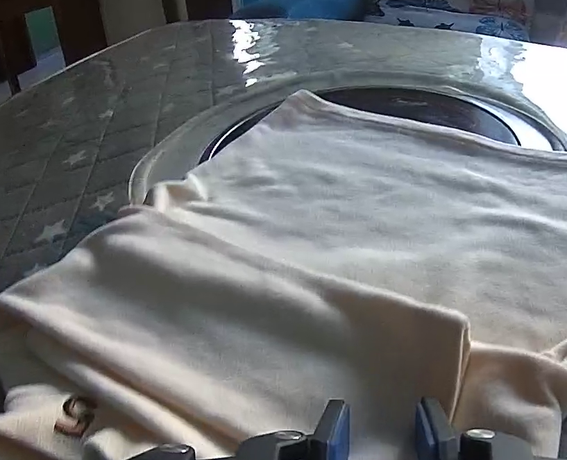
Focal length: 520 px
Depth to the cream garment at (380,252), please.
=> 10.2 inches
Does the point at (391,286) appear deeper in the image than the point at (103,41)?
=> nope
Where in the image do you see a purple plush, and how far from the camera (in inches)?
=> can't see any purple plush
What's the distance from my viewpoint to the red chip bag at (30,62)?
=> not in the image
